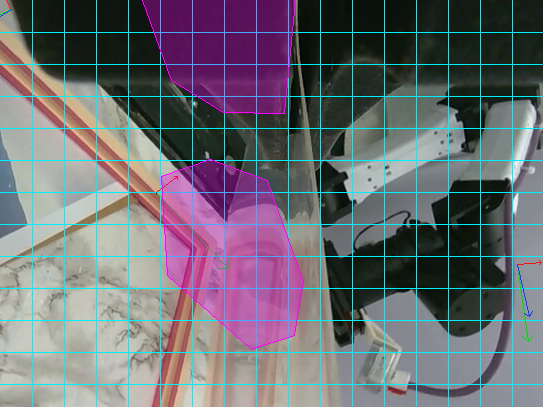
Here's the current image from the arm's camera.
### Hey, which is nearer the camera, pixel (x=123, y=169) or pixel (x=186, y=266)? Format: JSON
{"estimate": "pixel (x=123, y=169)"}

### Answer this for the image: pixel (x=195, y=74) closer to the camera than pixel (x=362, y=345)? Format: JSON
{"estimate": true}

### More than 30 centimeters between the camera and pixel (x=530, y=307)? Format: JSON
{"estimate": true}

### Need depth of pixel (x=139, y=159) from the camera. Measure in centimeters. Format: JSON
{"estimate_cm": 45.9}

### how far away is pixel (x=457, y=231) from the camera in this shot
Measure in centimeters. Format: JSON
{"estimate_cm": 43.6}

